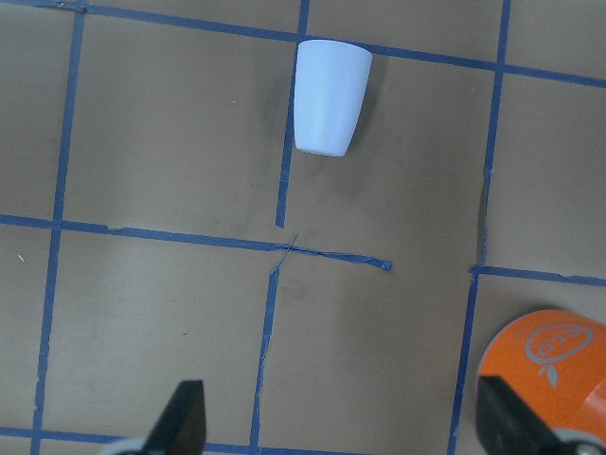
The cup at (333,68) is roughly 7.0 cm across.
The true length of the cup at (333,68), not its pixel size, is 10.8 cm.
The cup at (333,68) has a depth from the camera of 43.2 cm.
